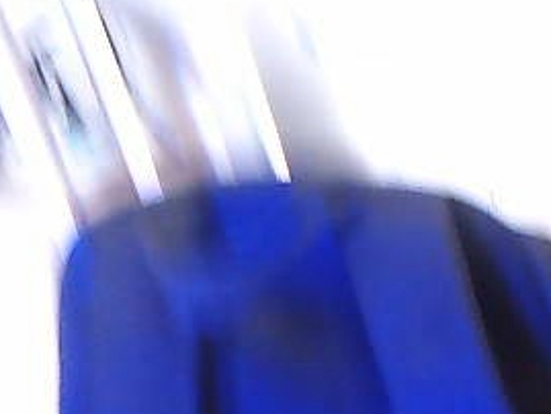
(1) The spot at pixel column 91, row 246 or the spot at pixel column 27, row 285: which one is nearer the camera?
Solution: the spot at pixel column 91, row 246
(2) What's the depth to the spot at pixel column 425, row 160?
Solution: roughly 64.7 centimetres
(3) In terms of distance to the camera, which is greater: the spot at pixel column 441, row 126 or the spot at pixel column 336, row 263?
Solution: the spot at pixel column 441, row 126
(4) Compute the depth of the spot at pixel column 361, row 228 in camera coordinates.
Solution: roughly 45.8 centimetres
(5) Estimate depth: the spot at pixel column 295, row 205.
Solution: roughly 48.8 centimetres
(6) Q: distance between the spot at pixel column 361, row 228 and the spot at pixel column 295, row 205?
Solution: roughly 4.5 centimetres
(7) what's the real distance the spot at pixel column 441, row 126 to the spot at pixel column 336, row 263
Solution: roughly 21.6 centimetres
